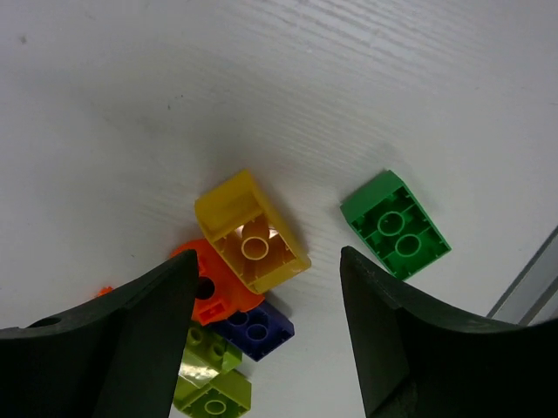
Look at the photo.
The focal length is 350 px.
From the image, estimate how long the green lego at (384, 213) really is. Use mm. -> 51 mm
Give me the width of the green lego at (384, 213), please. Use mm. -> 31 mm
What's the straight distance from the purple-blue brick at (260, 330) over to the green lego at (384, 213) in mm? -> 101 mm
